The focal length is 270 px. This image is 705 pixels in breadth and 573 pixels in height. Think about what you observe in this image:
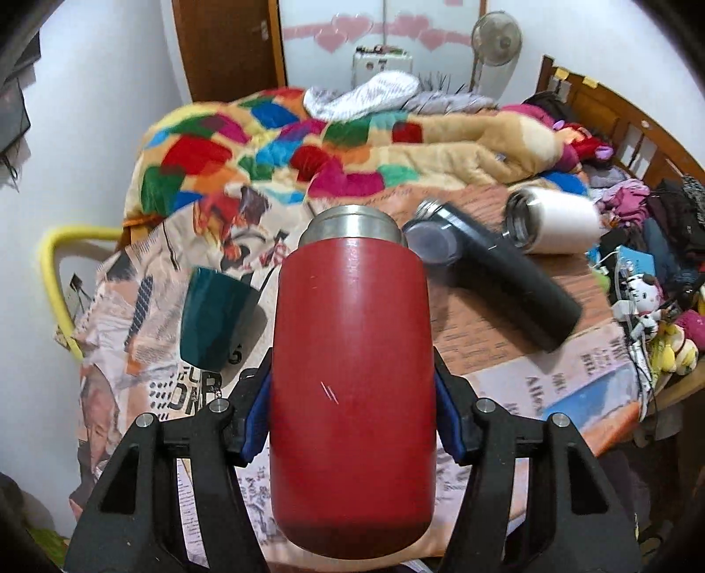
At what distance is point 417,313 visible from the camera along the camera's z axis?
0.300 feet

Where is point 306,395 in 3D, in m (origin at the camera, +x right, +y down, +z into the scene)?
(-0.014, 0.033, 0.074)

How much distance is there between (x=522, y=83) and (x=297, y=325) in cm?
208.1

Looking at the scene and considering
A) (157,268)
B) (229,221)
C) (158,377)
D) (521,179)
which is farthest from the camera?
(521,179)

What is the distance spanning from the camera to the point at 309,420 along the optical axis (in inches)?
2.80

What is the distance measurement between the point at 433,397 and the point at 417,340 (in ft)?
0.071

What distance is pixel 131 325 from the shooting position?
1.135 feet

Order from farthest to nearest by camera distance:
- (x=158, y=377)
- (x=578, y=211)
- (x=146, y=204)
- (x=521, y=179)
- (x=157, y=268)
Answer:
1. (x=521, y=179)
2. (x=146, y=204)
3. (x=157, y=268)
4. (x=158, y=377)
5. (x=578, y=211)

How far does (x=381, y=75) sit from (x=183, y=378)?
3.505ft

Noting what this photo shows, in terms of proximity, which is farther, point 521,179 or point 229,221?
point 521,179

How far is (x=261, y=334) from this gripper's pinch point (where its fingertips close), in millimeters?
163

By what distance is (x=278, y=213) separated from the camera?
0.432m

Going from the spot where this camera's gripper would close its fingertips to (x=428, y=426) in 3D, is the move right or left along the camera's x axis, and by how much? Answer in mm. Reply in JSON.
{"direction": "right", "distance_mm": 25}

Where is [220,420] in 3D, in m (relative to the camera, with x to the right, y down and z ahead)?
(-0.040, 0.041, 0.067)

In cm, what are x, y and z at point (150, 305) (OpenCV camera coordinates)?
(-37.8, 3.9, 39.9)

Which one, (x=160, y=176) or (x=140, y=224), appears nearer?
(x=160, y=176)

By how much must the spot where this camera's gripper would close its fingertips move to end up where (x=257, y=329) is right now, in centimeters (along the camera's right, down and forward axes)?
(-10.0, 1.2, 13.6)

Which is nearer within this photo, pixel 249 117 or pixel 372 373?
pixel 372 373

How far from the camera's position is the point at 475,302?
0.271m

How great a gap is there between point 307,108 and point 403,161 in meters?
0.451

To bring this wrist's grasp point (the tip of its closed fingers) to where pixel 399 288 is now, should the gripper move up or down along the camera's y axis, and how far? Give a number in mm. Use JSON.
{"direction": "up", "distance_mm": 33}

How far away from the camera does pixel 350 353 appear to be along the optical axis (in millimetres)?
77

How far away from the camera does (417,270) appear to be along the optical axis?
0.099 meters

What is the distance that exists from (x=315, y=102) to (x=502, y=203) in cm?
69.1

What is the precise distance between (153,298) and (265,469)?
1.300ft

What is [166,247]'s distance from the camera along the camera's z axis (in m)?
0.464

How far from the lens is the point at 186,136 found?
1.649ft
